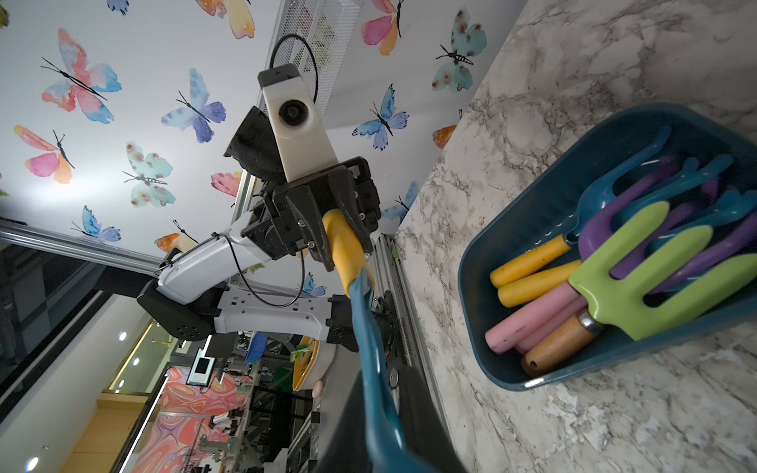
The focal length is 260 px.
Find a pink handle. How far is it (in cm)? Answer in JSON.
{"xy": [529, 317], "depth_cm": 26.5}
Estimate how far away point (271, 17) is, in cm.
52.4
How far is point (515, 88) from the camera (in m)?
0.448
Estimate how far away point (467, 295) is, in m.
0.332
